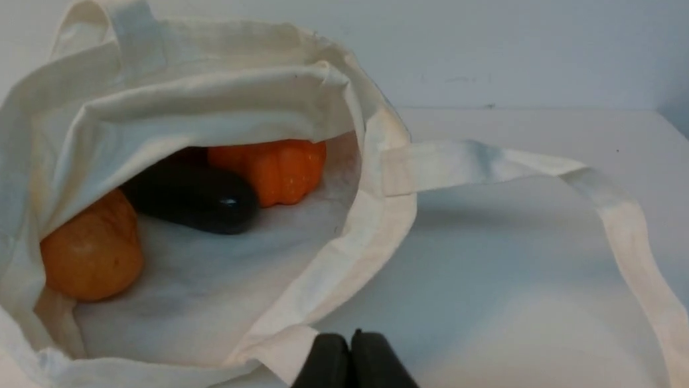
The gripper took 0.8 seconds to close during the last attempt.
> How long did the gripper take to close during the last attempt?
0.8 seconds
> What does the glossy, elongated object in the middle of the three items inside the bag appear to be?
An eggplant
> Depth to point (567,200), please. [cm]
The camera is separated from point (567,200) by 46.0 cm.
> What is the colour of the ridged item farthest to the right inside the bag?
Orange-red
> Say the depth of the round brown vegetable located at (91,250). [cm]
From where the picture was taken, the round brown vegetable located at (91,250) is about 31.3 cm away.
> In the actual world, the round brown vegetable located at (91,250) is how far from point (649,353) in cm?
The round brown vegetable located at (91,250) and point (649,353) sit about 30.4 cm from each other.
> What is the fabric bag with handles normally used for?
It is normally used for carrying groceries or other items.
